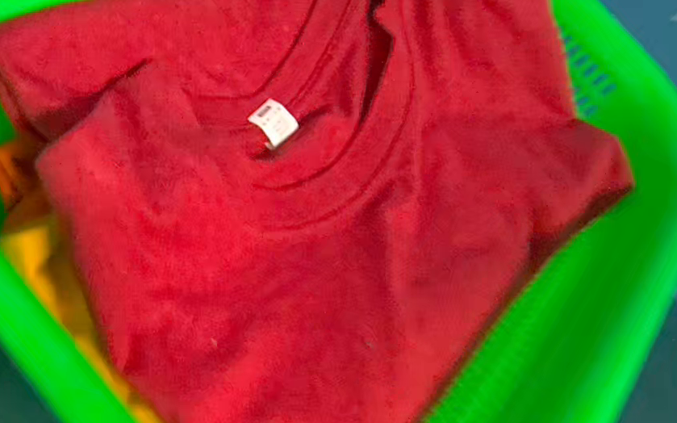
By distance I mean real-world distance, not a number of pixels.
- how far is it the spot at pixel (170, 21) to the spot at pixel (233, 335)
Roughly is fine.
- 5 inches
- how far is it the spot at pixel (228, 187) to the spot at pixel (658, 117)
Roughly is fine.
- 10 inches
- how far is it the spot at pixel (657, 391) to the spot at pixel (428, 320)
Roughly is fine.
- 8 inches
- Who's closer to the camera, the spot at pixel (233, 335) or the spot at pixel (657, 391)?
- the spot at pixel (233, 335)
